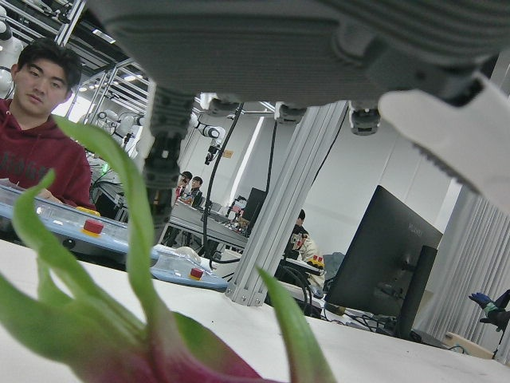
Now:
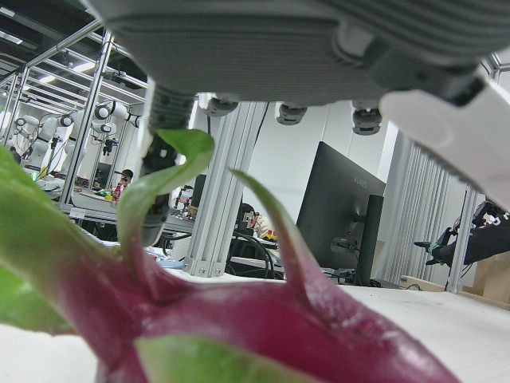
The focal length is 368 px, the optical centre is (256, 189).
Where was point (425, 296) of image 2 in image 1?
[468, 362]
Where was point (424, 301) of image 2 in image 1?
[465, 367]
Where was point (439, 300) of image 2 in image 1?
[483, 369]
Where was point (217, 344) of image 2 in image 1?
out of view
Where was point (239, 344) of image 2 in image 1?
out of view
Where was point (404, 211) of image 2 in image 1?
[460, 263]
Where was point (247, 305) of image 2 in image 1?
out of view
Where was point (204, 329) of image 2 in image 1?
out of view
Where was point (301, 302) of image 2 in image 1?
out of view
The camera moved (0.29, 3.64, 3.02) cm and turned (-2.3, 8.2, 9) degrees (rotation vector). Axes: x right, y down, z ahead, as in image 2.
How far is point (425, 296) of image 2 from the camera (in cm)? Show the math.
Same point in image 1: (468, 362)
Lens distortion: small
Corrected for the turn = (468, 362) rotated by (2.3, -8.2, -9) degrees = (421, 305)
Disparity in y = 305 - 296 = 9 px, too small to triangulate
Depth by eye ~ 108.1 cm
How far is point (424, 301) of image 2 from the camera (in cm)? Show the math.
Same point in image 1: (465, 367)
Lens distortion: small
Corrected for the turn = (465, 367) rotated by (2.3, -8.2, -9) degrees = (419, 310)
Disparity in y = 310 - 301 = 9 px, too small to triangulate
Depth by eye ~ 97.1 cm
